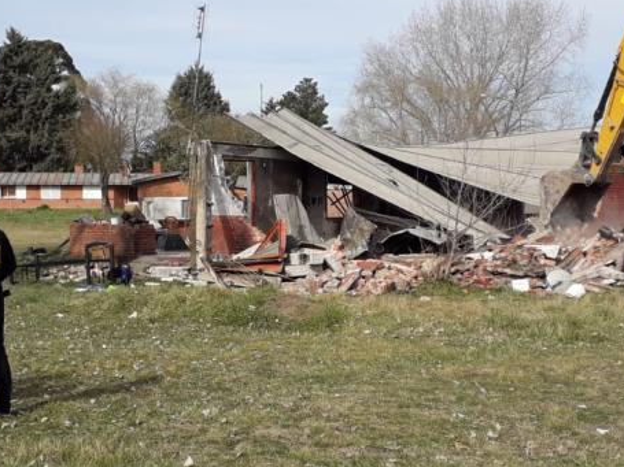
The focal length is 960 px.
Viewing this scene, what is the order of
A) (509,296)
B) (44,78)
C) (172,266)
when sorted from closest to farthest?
1. (509,296)
2. (172,266)
3. (44,78)

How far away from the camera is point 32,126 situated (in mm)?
67782

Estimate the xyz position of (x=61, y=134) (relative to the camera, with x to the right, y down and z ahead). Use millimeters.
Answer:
(-18031, -7089, 67892)

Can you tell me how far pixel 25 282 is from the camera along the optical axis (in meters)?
19.7

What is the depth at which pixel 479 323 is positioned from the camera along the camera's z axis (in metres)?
13.6

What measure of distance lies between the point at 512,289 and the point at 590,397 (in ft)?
27.6

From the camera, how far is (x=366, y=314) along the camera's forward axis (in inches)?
556

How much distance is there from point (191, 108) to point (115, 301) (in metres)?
53.3

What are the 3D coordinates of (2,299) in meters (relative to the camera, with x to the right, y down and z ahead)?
(-2.57, 0.54, 7.86)

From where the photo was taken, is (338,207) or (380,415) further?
(338,207)

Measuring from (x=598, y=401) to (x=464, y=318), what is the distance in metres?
4.87

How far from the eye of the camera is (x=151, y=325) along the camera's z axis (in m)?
14.1

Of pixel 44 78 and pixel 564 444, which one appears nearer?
pixel 564 444

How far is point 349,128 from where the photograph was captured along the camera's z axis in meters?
53.9

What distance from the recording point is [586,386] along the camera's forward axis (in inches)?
381

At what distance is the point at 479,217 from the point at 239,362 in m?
12.3

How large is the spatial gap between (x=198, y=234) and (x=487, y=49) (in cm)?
3181

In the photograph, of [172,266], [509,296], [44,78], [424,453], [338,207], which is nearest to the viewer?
[424,453]

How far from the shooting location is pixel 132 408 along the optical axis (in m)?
8.33

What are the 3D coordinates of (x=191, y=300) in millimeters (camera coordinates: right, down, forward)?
(-1887, 1044, 14929)

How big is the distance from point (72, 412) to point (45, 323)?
6.40 m

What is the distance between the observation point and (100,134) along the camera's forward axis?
65.1 metres

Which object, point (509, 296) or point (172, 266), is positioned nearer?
point (509, 296)
